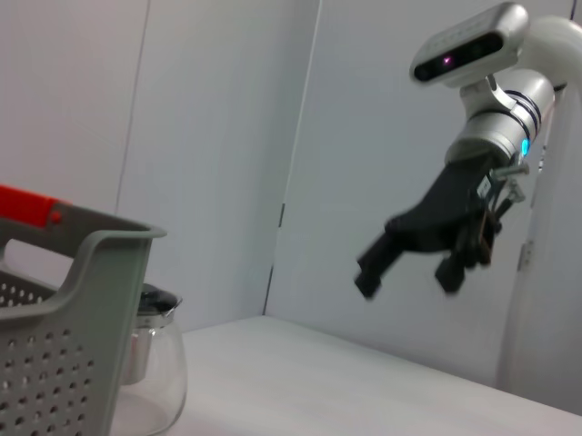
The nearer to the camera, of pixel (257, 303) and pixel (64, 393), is pixel (64, 393).
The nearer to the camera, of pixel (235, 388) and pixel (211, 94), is pixel (235, 388).
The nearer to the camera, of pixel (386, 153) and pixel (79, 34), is pixel (79, 34).
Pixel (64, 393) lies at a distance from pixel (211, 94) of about 54.8 centimeters.
